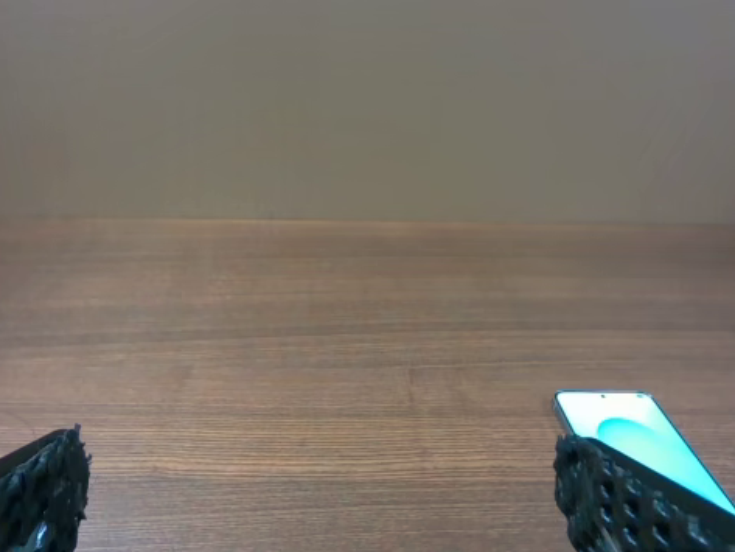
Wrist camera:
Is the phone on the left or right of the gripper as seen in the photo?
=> Right
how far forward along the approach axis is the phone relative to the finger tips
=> About 19.2 centimeters
